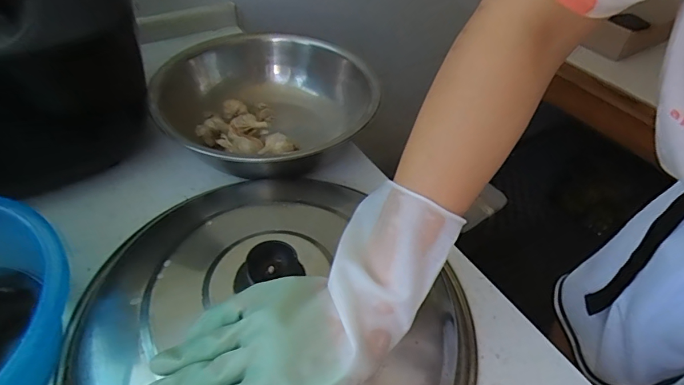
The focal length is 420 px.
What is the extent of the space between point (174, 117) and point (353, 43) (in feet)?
1.919

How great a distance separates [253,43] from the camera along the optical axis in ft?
1.987

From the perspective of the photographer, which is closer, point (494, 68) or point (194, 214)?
point (494, 68)

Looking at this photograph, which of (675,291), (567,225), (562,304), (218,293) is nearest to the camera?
(218,293)

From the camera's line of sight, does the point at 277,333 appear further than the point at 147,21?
No

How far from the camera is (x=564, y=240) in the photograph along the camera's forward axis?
1.420 m

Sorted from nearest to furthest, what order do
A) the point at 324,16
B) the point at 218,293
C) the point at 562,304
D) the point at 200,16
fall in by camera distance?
the point at 218,293 → the point at 562,304 → the point at 200,16 → the point at 324,16

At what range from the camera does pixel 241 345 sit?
289mm

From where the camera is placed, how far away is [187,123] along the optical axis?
0.538m

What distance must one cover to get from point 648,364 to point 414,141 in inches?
18.70

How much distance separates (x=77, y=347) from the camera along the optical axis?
1.269 feet

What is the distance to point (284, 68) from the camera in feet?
1.943

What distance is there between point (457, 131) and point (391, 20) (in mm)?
809

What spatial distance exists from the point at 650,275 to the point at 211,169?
51.1cm

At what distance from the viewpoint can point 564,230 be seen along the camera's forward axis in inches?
56.03

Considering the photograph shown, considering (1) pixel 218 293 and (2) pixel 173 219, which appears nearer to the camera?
(1) pixel 218 293

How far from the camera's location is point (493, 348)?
0.387m

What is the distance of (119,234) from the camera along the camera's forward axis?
1.484 feet

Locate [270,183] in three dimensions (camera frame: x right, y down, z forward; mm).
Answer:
(-81, -11, 477)

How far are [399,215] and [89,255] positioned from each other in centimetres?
33.2

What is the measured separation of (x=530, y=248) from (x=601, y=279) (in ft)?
3.016

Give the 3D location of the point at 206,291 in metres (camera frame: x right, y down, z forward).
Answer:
(-0.118, 0.086, 0.368)

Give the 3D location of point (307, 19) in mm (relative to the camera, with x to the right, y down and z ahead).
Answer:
(-73, -366, 892)
